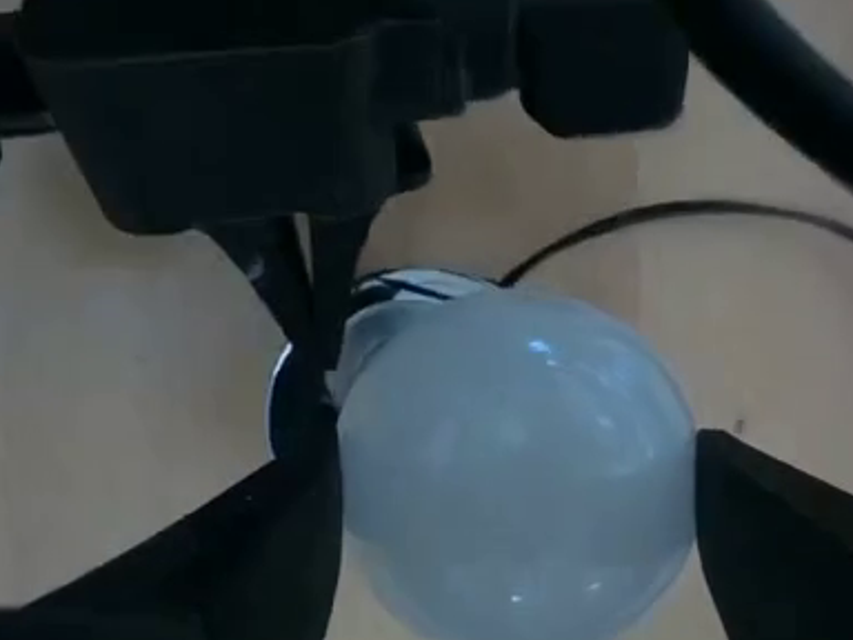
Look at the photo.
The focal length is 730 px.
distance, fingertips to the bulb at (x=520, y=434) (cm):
0.3
